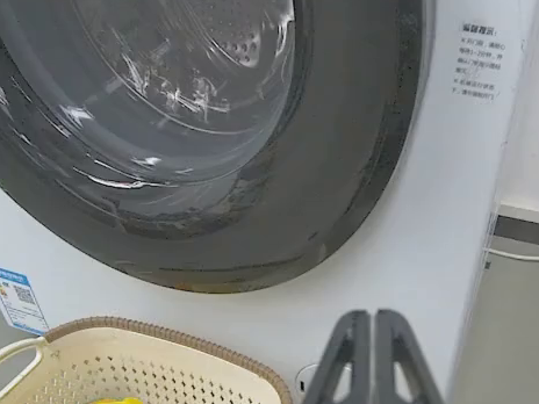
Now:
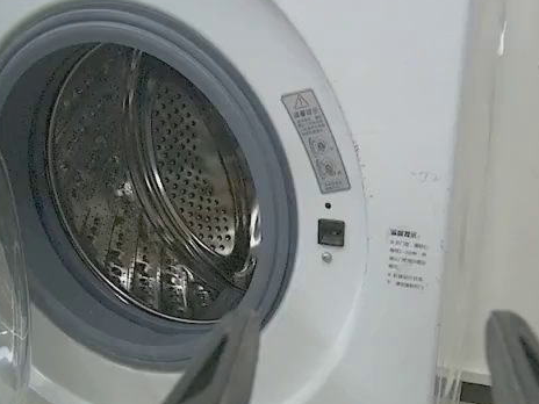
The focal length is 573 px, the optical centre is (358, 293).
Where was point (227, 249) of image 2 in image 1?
[252, 60]
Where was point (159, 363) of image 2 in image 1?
[192, 178]
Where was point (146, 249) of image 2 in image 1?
[164, 58]
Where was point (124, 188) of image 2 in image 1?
out of view
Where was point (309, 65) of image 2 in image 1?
out of view
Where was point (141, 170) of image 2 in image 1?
out of view
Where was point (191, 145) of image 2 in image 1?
out of view
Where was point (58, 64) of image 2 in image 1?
out of view
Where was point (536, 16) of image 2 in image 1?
out of view
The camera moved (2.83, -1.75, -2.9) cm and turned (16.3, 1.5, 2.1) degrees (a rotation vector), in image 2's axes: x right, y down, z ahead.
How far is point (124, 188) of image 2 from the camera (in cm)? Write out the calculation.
Same point in image 1: out of view, so can't triangulate
Depth: about 74.0 cm
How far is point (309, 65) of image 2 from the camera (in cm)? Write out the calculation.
Same point in image 1: out of view, so can't triangulate
Depth: about 41.8 cm
